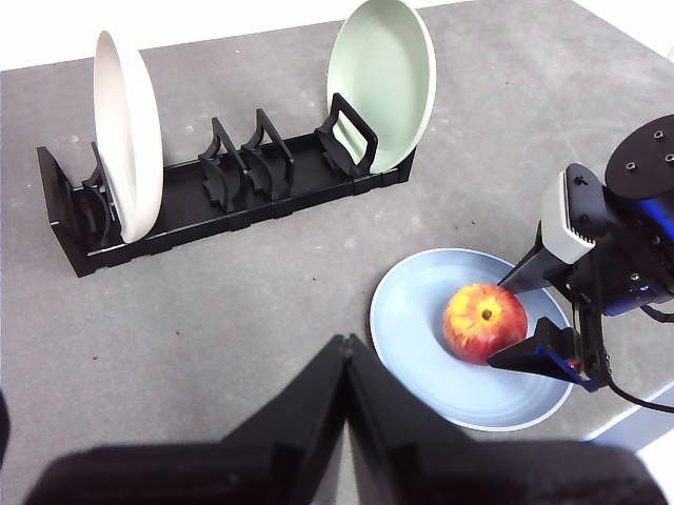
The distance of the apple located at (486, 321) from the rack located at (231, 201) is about twelve inches.
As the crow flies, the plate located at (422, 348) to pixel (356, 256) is five inches.
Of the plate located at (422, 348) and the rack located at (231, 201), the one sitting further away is the rack.
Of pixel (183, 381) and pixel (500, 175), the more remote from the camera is pixel (500, 175).
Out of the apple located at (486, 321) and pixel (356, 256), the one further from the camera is pixel (356, 256).
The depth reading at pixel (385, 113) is twenty-three inches.
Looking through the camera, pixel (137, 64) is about sixteen inches away.
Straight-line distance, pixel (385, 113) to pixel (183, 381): fifteen inches.
